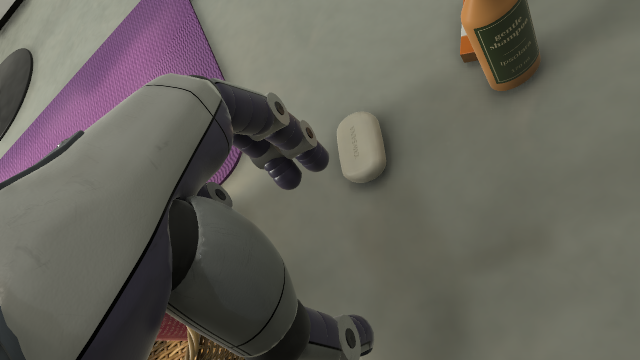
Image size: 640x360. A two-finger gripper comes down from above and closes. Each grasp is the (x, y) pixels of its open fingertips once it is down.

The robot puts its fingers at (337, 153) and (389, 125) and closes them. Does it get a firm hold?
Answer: Yes

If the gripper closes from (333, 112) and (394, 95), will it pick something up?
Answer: No

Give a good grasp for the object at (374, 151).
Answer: [[337, 159], [393, 140]]

